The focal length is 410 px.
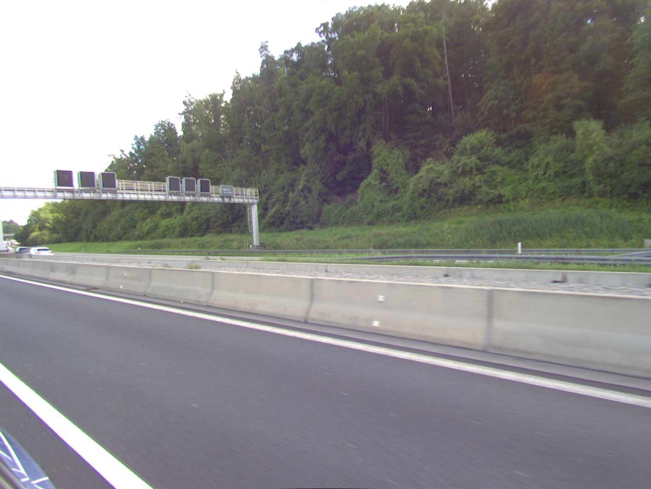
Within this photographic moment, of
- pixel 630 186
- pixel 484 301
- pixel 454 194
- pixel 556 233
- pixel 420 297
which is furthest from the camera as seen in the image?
pixel 454 194

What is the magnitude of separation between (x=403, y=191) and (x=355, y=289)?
5053 cm

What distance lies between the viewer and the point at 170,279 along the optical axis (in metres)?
11.8

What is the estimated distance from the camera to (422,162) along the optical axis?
61.8 m

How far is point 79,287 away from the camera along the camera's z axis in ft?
53.3

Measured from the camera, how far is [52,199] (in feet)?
124

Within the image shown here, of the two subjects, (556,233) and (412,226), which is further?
(412,226)

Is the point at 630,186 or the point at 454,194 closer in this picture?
the point at 630,186

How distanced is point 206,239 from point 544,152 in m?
54.3

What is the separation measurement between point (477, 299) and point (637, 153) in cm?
3953

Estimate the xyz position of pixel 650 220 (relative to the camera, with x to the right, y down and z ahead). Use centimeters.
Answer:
(2548, -183, 3155)

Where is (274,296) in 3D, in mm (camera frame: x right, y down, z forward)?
(-1100, 1074, 8705)

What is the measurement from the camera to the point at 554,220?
34669 mm

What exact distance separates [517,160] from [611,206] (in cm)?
1112

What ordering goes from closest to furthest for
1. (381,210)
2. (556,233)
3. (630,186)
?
(556,233) → (630,186) → (381,210)

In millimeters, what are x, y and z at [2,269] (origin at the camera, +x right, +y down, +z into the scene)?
(-21639, 1663, 27380)

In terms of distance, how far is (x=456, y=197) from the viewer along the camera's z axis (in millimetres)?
46015

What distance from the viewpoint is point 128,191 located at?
4188 centimetres

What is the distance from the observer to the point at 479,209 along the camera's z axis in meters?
44.9

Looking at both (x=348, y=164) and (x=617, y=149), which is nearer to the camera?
(x=617, y=149)

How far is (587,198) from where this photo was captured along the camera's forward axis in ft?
128

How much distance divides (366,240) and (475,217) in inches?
478

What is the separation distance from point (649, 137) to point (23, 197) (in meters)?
54.7
